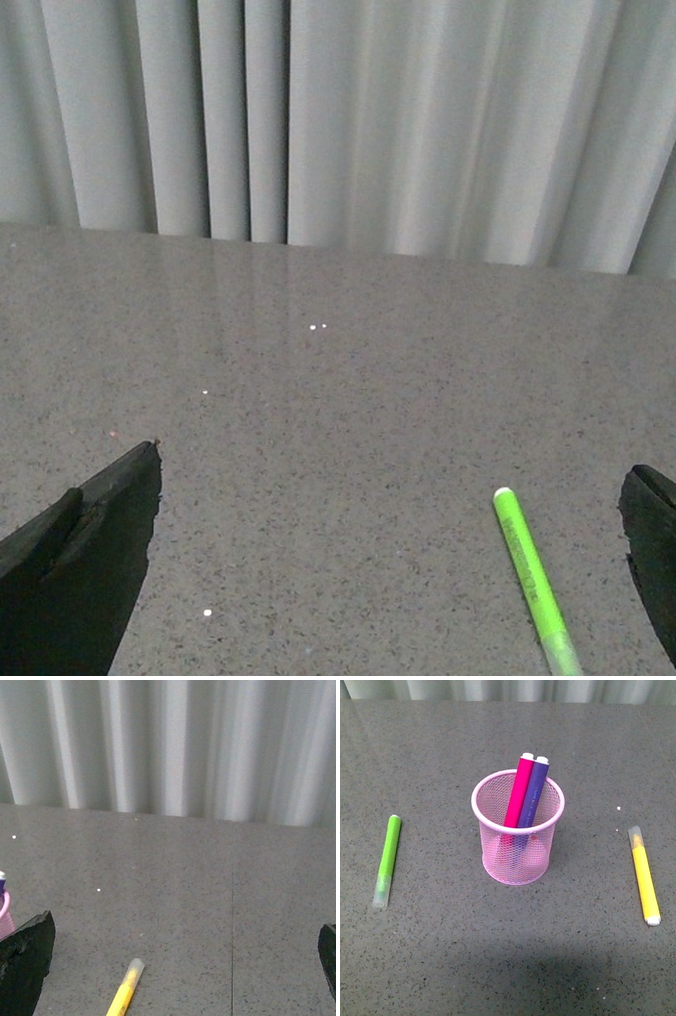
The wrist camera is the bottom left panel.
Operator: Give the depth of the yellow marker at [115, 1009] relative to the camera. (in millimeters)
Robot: 301
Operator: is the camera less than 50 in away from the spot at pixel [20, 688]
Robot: yes
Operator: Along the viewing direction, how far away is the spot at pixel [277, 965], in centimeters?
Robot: 35.9
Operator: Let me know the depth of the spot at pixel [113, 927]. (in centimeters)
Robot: 40.8
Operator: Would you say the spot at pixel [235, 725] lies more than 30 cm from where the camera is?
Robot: yes
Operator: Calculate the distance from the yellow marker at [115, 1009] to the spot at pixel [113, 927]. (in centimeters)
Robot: 12.0
